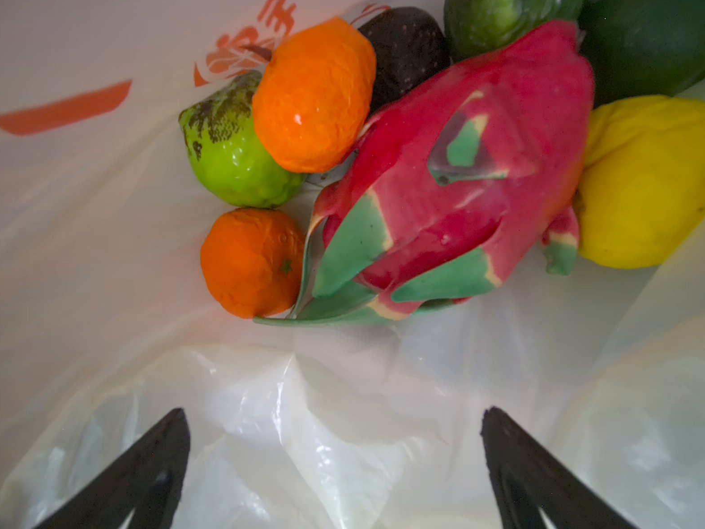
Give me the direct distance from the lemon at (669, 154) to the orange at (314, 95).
Around 13.1 cm
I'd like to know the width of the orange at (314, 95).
Around 4.5 cm
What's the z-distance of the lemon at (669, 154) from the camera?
Around 10.7 cm
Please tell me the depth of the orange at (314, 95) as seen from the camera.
Around 11.8 cm
